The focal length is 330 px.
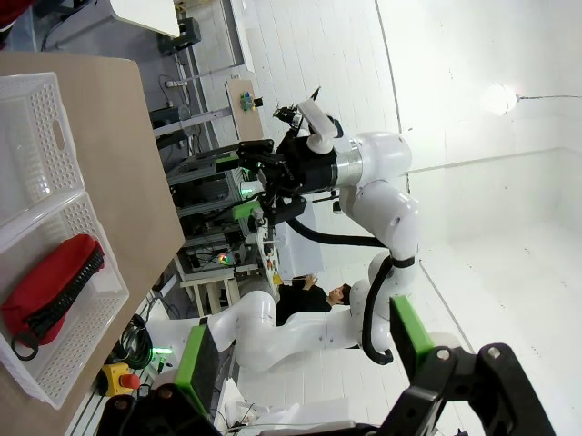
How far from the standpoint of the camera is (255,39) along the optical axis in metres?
3.67

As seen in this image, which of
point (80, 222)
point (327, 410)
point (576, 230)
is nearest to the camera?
point (80, 222)

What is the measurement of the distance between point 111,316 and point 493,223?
16.451 feet

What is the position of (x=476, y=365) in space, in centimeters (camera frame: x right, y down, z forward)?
(6.3, 4.9, 9.3)

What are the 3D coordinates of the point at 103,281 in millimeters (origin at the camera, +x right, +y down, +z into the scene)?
(-355, 110, 547)

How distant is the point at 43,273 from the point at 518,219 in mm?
5376

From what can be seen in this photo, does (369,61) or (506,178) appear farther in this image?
(506,178)

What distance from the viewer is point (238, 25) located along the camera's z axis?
9.500ft

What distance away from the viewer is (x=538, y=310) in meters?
2.70

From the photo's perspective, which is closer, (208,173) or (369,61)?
(208,173)

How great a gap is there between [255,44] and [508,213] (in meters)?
4.25

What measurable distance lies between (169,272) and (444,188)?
11.737 ft

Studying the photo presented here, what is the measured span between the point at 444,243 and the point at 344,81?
268.0 cm

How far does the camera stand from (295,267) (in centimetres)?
239.1

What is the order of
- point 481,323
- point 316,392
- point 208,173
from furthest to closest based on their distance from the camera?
point 481,323 → point 316,392 → point 208,173

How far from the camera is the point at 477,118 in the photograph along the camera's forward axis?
12.290 feet

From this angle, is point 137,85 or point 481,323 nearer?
point 137,85

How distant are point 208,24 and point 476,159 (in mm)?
3998

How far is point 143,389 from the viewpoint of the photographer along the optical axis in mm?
770

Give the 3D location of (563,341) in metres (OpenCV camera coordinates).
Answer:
(2.567, 1.122, 2.209)

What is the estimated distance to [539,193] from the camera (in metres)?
3.98

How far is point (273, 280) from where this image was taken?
2.69m

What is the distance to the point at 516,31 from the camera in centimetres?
317.7
